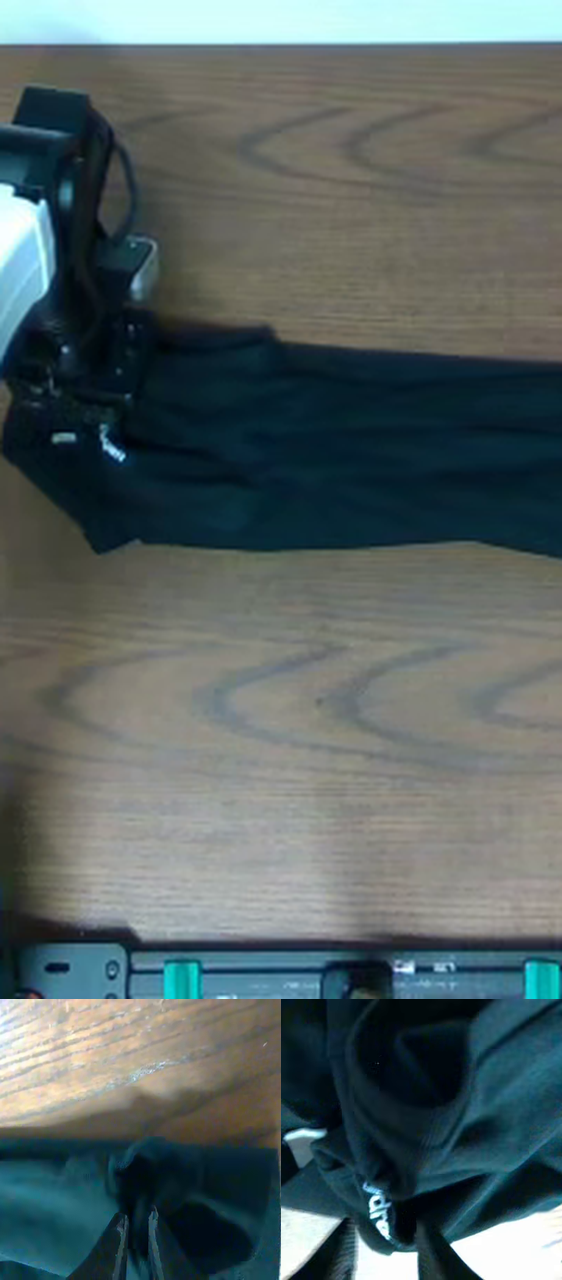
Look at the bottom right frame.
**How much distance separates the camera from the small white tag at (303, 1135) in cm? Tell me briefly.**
Close to 14.3 centimetres.

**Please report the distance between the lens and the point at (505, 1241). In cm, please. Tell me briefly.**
24.3 centimetres or so.

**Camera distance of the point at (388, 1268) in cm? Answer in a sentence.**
I'd estimate 23.1 centimetres.

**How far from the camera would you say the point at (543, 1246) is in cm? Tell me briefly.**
Looks like 25.9 centimetres.

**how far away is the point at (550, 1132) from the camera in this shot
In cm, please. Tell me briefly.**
About 14.9 centimetres.

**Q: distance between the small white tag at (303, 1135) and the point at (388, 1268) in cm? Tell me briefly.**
Around 15.5 centimetres, point to point.

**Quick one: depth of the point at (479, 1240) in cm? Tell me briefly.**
Depth: 23.5 centimetres.

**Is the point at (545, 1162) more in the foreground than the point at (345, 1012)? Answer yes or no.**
No.

